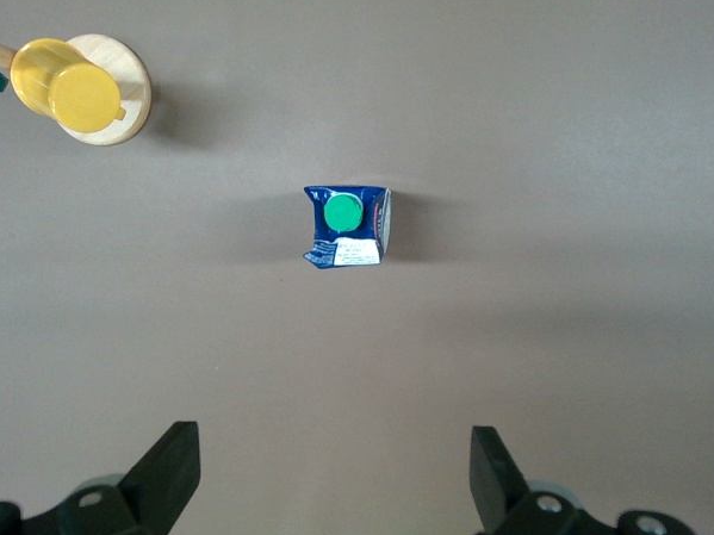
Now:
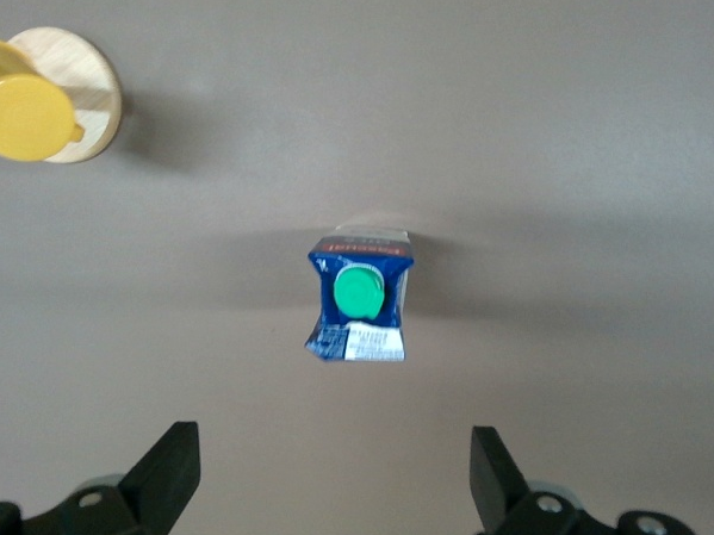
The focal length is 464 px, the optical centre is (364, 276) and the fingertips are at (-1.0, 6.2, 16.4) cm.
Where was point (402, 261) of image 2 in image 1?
[376, 189]
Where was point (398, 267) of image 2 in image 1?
[373, 194]
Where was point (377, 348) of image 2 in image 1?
[358, 255]
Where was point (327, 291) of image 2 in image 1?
[319, 213]
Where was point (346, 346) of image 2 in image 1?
[335, 255]
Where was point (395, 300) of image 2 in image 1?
[371, 220]
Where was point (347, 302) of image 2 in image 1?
[334, 220]
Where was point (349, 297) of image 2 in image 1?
[335, 216]
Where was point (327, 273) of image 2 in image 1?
[318, 201]
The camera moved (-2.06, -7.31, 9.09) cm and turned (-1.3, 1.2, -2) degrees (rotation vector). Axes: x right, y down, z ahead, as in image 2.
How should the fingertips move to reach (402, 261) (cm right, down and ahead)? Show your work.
In image 1: (376, 189)
Lens distortion: small
Without the rotation = (376, 189) rotated by (1.3, -1.2, 2) degrees = (370, 178)
Disparity in y = 178 - 261 = -83 px
Pixels from centre = 178 - 276 = -98 px
Depth = (focal length · move down - pixels from centre · move ahead) / disparity = (464 · (-7.31) - (-98) · 9.09) / (-83) = (-3391.84 - (-890.82)) / (-83) = -2501.02 / (-83) = 30.1 cm
Right of the camera = (x - centre x) · depth / focal length = (402 - 364) · 30.1 / 464 = 2.5 cm
Down from the camera = (y - centre y) · depth / focal length = (261 - 276) · 30.1 / 464 = -1.0 cm
From the fingertips = (right, down, depth) - fingertips = (2.5, -1.0, 30.1) - (-1.0, 6.2, 16.4) = (3.5, -7.2, 13.7) cm
Between the fingers? no
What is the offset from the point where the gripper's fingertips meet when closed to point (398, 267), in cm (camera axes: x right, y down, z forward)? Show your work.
In image 1: (373, 194)
Lens distortion: small
Without the rotation = (373, 194) rotated by (1.3, -1.2, 2) degrees = (366, 183)
Disparity in y = 183 - 267 = -84 px
Pixels from centre = 183 - 276 = -93 px
Depth = (focal length · move down - pixels from centre · move ahead) / disparity = (464 · (-7.31) - (-93) · 9.09) / (-84) = (-3391.84 - (-845.37)) / (-84) = -2546.47 / (-84) = 30.3 cm
Right of the camera = (x - centre x) · depth / focal length = (398 - 364) · 30.3 / 464 = 2.2 cm
Down from the camera = (y - centre y) · depth / focal length = (267 - 276) · 30.3 / 464 = -0.6 cm
From the fingertips = (right, down, depth) - fingertips = (2.2, -0.6, 30.3) - (-1.0, 6.2, 16.4) = (3.2, -6.8, 13.9) cm
Between the fingers? no
